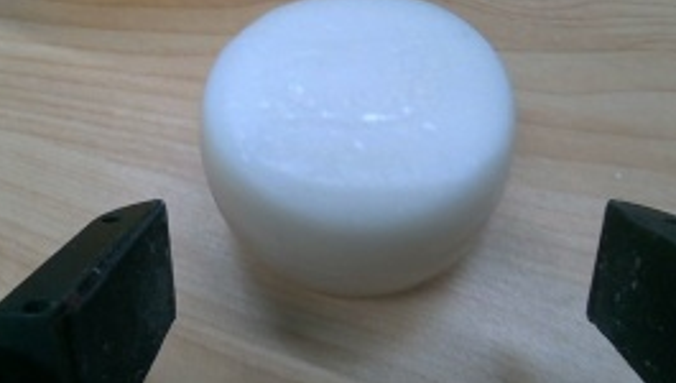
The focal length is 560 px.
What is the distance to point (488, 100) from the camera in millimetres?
107

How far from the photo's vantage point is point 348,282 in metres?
0.111

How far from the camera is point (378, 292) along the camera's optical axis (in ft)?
0.378

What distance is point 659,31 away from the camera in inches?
6.63

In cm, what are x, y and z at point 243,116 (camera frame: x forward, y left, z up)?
(10.6, 1.8, 1.4)

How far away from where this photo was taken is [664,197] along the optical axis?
137 millimetres

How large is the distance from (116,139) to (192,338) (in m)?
0.062

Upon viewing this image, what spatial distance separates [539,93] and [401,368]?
87 mm

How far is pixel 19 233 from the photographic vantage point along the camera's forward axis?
0.136 metres

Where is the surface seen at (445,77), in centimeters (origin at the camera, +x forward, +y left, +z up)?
(11.0, -2.1, 2.2)

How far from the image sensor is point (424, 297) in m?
0.125

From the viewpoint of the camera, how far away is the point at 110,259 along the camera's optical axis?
7.5cm

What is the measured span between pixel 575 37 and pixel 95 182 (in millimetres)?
143

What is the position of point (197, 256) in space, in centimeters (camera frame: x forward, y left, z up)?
(13.1, 3.3, -1.6)

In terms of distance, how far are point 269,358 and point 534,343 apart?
5.7 centimetres

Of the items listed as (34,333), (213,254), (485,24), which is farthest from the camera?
(485,24)

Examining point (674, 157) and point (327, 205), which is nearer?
point (327, 205)

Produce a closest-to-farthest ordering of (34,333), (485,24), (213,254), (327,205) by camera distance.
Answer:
(34,333), (327,205), (213,254), (485,24)

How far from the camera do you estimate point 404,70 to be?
0.111 m

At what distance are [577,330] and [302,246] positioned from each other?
0.064m

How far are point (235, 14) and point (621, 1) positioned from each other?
12.1cm

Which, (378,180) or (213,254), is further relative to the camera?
(213,254)

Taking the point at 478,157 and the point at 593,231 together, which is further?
the point at 593,231
